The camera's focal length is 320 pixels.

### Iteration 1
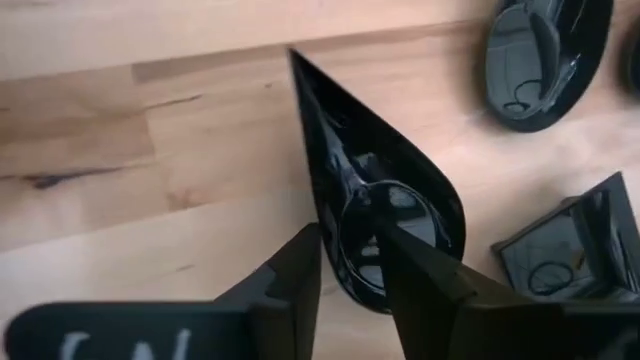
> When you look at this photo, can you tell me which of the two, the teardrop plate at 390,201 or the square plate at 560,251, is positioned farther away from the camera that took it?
The square plate is the more distant one.

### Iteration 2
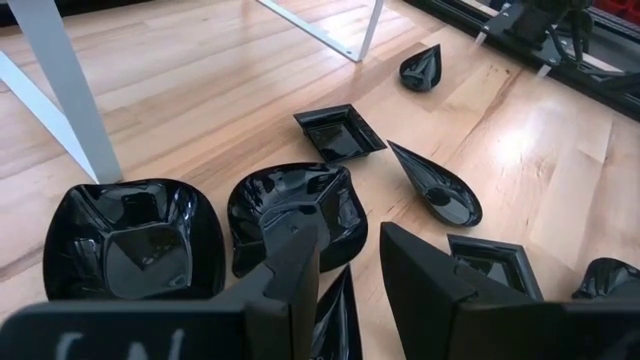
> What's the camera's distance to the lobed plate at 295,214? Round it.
The depth is 23 cm.
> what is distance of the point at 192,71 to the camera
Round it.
It's roughly 32 cm from the lens.
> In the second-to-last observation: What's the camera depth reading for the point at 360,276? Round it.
It's roughly 11 cm from the lens.
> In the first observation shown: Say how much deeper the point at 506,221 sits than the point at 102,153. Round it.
4 cm.
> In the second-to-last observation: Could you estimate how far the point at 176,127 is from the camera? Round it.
Its depth is about 10 cm.
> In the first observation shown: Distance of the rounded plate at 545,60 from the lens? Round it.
12 cm, roughly.
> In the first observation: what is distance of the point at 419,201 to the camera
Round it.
11 cm from the camera.
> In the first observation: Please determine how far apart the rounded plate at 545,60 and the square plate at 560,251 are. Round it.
Roughly 8 cm.
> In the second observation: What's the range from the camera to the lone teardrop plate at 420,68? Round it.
Roughly 39 cm from the viewpoint.
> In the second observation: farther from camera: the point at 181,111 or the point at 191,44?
The point at 191,44, by depth.
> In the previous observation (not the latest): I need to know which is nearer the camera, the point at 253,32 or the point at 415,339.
The point at 415,339 is in front.
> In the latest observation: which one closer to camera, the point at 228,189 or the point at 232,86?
Looks like the point at 228,189.
